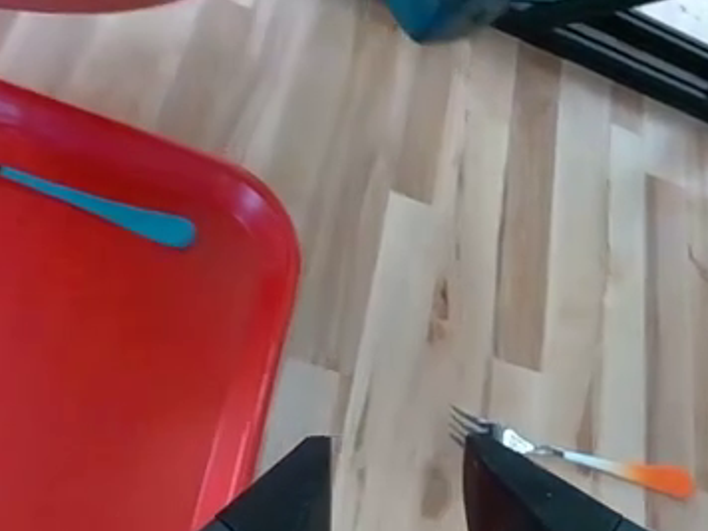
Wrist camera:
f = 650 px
Q: sideways move needed to align with the teal-handled spoon seen at (136, 219)? Answer in a sentence.
A: For the fingers to line up with the teal-handled spoon seen at (136, 219), the hand should shift 13.7 cm left.
Q: Would the teal-handled spoon seen at (136, 219) remain out ahead of the end effector after it moves 20 cm forward? (yes/no)
A: yes
